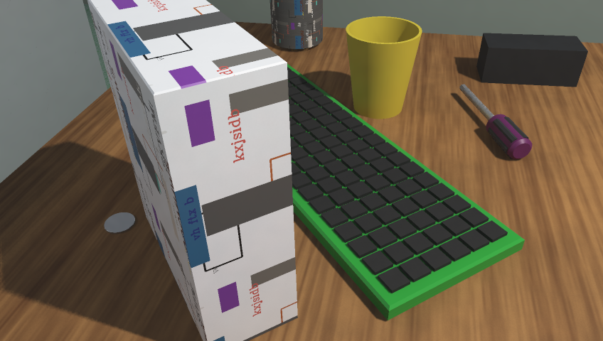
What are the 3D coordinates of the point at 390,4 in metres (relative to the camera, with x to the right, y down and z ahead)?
(0.458, -0.853, 2.584)

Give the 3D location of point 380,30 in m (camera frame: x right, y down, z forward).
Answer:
(0.088, -0.156, 0.562)

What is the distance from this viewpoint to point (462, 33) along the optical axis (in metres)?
2.53

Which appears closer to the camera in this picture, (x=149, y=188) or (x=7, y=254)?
(x=149, y=188)

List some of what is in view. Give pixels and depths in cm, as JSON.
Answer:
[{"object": "coin", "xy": [119, 223], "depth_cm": 42.5}, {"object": "screwdriver", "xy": [502, 129], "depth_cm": 49.3}]

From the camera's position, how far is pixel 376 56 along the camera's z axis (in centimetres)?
50.6

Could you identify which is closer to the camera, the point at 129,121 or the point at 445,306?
the point at 129,121

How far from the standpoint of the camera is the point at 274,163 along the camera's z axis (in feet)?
0.86

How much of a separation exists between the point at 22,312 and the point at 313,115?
1.044ft

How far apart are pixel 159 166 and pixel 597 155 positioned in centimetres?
43.2

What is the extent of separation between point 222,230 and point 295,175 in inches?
7.31

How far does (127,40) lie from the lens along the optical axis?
259 millimetres

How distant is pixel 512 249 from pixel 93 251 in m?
0.33

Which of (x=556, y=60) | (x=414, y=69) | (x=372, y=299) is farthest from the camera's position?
(x=414, y=69)

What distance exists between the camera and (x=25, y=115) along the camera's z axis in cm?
76.8

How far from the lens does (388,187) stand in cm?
43.3

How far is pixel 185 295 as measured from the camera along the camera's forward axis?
34.1 cm

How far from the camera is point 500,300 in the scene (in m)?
0.35
